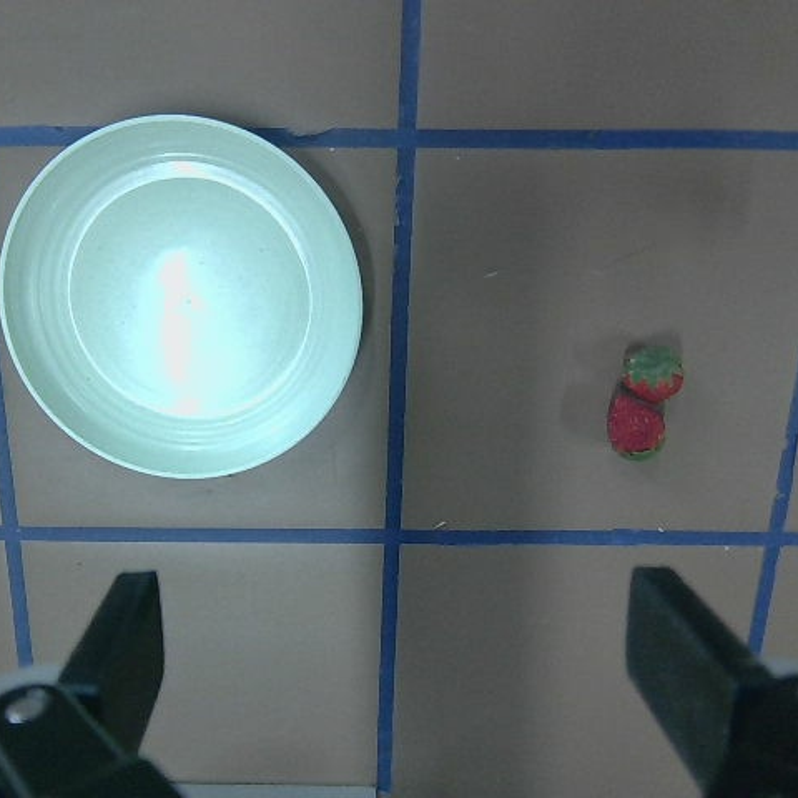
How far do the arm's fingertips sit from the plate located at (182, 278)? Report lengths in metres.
0.313
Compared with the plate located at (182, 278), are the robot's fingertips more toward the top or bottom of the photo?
bottom
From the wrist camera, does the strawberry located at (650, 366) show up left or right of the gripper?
right
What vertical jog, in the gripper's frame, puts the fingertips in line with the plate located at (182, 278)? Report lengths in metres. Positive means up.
0.046
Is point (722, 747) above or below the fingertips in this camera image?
below
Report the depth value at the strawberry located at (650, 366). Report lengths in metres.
0.433
